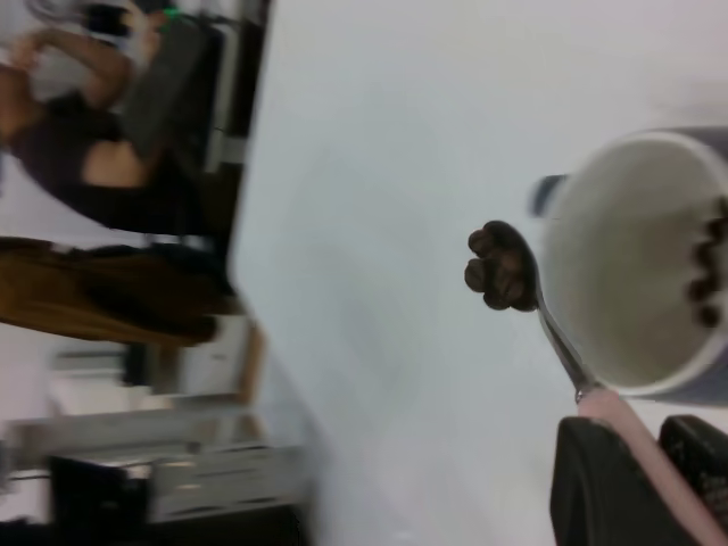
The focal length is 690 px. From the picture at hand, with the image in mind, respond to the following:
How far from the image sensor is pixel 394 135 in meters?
0.505

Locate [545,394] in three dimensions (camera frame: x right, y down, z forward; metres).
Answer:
(0.097, 0.060, 0.361)

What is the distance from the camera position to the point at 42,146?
1782 mm

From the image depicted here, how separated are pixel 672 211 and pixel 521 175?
175 millimetres

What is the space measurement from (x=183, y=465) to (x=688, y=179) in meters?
0.975

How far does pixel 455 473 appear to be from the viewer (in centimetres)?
42.9

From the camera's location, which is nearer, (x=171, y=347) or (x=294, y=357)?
(x=294, y=357)

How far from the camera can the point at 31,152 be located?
179.7 cm

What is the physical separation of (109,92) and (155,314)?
0.607 metres

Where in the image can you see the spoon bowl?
(501, 267)

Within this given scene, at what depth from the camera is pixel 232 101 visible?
1.199m

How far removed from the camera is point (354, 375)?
55.3cm

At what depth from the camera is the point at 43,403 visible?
2.430 meters

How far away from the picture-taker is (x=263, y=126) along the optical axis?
759 mm

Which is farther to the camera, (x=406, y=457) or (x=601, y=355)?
(x=406, y=457)

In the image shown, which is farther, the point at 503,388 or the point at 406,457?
the point at 406,457

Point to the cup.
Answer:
(705,273)

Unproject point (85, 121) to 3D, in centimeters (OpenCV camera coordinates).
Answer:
(-70.7, -41.2, 181.3)

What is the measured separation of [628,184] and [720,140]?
0.029 metres
